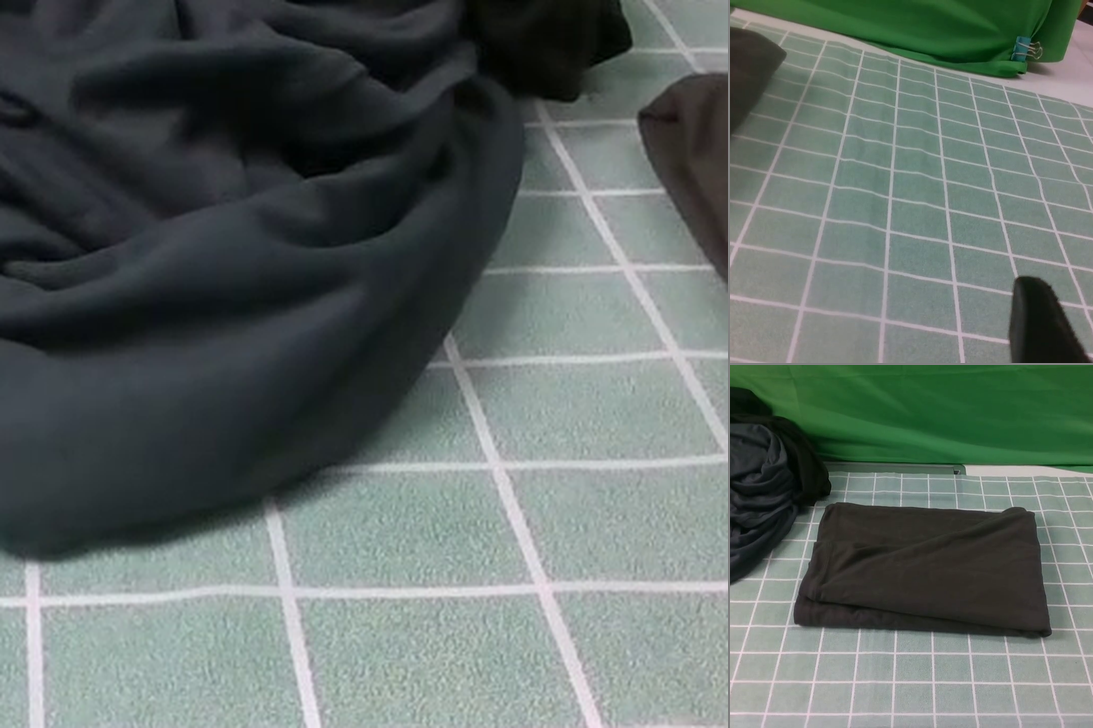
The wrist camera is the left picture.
In this picture, how far from the camera is point (3, 650)? Answer in inches. Digits only. 13.3
Let me know the depth of point (644, 333). Answer in inches. Digits only. 17.7
Tell me if point (582, 116) is farther away than point (586, 466). Return a boolean. True
Depth-wise, point (537, 26) or point (232, 423): which comes first? point (232, 423)
What's the straight distance from point (582, 116) over to point (582, 531)? Answer in inches. Digits only. 7.5
